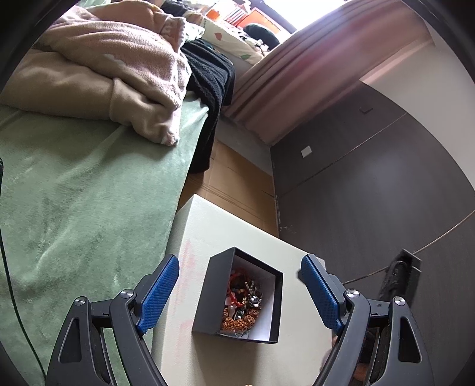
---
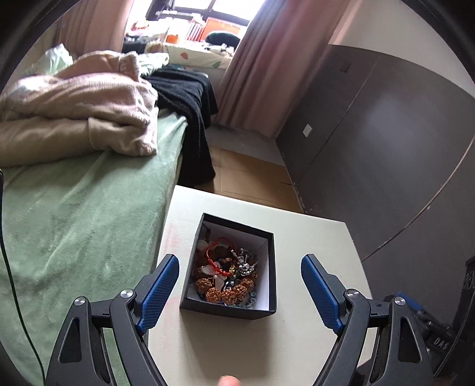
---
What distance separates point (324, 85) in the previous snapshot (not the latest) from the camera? approximately 111.5 cm
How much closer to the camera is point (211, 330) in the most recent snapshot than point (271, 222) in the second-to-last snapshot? 100.5 cm
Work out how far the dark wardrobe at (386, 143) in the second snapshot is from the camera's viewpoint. approximately 59.4 cm
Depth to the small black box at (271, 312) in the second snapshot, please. approximately 17.3 cm
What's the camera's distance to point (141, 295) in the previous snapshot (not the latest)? approximately 7.2 cm
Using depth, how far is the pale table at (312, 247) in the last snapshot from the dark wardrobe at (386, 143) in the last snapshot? approximately 69.0 cm
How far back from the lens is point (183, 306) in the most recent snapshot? approximately 18.1 cm
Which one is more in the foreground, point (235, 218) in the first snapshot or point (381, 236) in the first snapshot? point (235, 218) in the first snapshot
